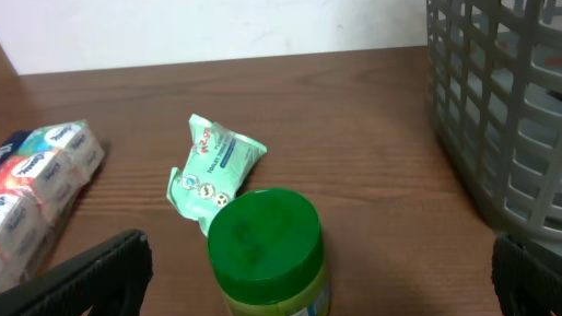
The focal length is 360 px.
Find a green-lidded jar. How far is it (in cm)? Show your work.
Location: (265, 235)
Edge pixels: (212, 264), (324, 251)
Apparent size = sqrt((324 - 212)**2 + (264 - 251)**2) = 113 px
Actual size ~ 6.2 cm
Depth = focal length * actual size / apparent size = 360 * 6.2 / 113 = 19.8 cm
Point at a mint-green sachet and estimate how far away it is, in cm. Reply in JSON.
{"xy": [225, 153], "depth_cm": 33.8}
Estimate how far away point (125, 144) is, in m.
0.434
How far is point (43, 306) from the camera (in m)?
0.062
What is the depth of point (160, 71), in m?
0.605
